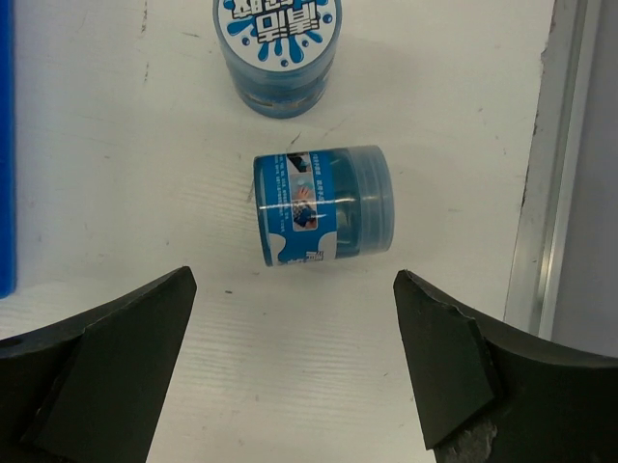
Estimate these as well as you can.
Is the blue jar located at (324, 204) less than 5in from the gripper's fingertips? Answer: Yes
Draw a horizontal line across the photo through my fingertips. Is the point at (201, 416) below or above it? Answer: Below
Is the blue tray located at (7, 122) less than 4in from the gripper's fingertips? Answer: No
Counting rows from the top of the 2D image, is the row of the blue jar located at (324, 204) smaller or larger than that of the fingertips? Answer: Smaller
